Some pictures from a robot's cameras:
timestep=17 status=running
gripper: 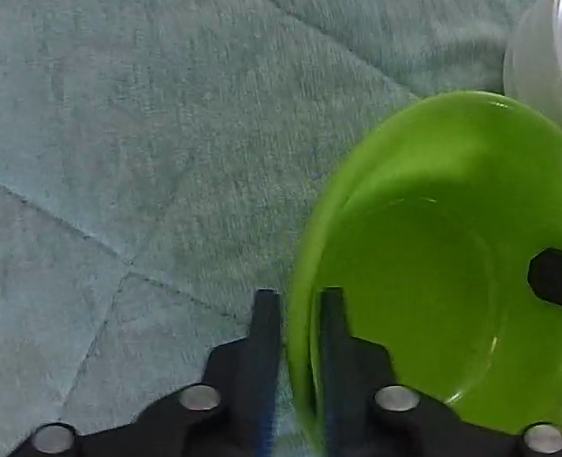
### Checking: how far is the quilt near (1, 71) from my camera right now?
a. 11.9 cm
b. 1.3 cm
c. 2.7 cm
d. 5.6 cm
a

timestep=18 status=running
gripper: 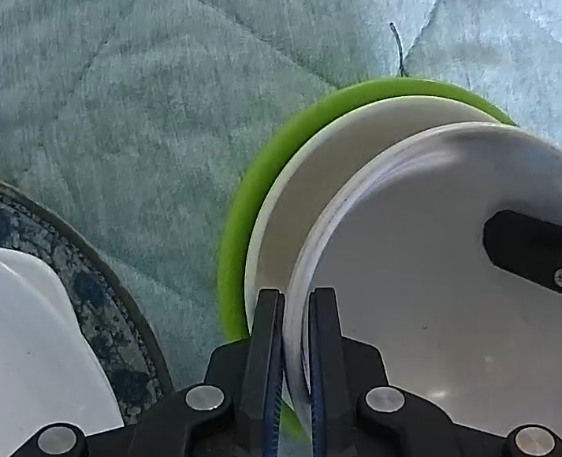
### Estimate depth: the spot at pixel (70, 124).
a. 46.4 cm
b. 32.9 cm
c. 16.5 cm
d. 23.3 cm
c

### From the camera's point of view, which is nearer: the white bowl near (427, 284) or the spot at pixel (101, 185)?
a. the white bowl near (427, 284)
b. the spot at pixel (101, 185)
a

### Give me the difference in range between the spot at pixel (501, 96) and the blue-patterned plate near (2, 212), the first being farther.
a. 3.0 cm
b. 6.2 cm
b

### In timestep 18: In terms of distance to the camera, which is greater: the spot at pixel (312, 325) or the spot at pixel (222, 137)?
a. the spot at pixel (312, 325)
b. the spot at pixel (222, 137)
b

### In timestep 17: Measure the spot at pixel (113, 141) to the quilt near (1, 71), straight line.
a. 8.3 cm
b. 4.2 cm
b

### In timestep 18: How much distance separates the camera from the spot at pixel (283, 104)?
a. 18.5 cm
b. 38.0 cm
a

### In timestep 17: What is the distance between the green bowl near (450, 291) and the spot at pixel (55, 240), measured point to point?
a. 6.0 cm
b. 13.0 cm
b

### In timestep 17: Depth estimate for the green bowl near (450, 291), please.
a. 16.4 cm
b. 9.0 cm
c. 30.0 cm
a

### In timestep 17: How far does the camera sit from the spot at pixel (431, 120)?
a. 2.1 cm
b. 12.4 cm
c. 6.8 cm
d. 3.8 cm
b

